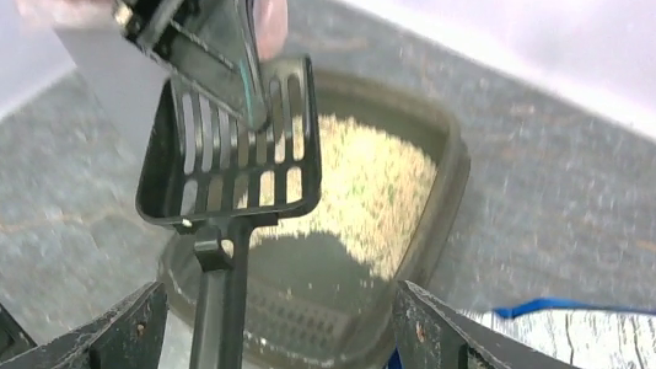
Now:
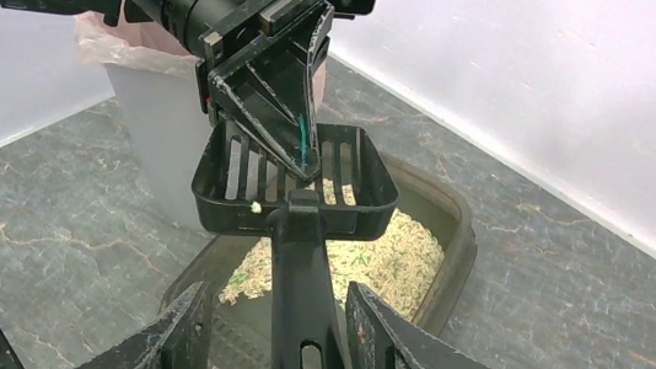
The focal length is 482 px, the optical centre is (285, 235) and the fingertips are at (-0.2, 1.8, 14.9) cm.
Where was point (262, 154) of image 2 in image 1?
[212, 108]
